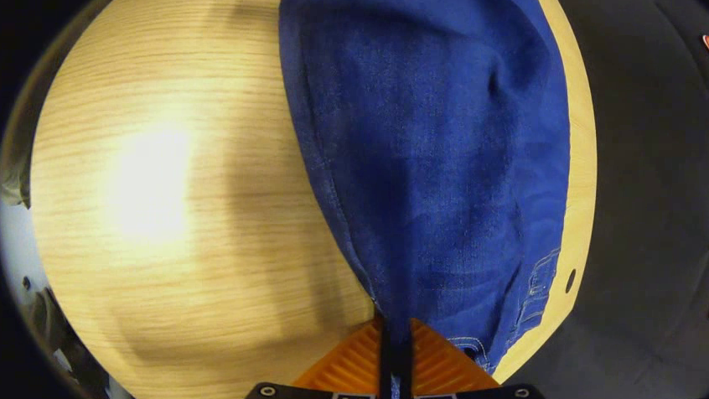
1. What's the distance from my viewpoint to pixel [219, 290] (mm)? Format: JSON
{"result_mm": 95}
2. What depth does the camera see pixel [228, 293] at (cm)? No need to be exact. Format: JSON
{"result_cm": 10}
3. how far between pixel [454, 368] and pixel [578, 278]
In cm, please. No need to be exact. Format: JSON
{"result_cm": 57}
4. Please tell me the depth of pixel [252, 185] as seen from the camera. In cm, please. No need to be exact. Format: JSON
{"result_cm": 10}
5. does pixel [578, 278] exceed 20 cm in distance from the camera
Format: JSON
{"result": true}
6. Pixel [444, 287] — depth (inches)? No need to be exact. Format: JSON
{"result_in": 5}
